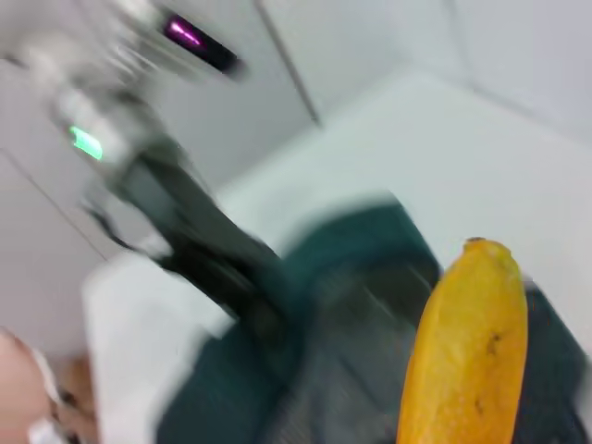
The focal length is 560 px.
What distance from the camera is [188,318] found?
0.71 metres

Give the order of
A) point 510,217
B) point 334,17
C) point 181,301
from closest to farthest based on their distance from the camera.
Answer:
1. point 510,217
2. point 181,301
3. point 334,17

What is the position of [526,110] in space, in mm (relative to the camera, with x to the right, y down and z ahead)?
(247, -125, 622)

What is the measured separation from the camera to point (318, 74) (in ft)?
4.05

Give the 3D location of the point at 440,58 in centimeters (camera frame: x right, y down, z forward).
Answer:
(17.7, -21.2, 72.3)

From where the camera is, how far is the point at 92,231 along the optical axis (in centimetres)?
151.8

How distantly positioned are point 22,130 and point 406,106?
0.97 metres

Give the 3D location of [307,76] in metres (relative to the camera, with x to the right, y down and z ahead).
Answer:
(0.012, -0.349, 1.326)

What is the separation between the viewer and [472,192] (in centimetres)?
61.7

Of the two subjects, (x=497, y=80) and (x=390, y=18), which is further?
(x=390, y=18)

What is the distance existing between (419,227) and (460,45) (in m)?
0.23

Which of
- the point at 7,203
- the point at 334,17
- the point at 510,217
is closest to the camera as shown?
the point at 510,217

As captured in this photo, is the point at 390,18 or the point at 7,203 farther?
the point at 7,203

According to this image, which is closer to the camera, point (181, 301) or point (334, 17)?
point (181, 301)

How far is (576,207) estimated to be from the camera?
54.3 cm

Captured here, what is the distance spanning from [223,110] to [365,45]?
610 millimetres

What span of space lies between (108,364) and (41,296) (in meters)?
1.00

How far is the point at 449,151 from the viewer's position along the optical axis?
0.69m

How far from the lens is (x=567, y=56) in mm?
516

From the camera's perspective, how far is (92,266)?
1581mm

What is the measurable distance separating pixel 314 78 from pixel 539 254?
33.91 inches

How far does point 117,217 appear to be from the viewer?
1482mm

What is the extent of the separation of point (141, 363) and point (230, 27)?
0.91m
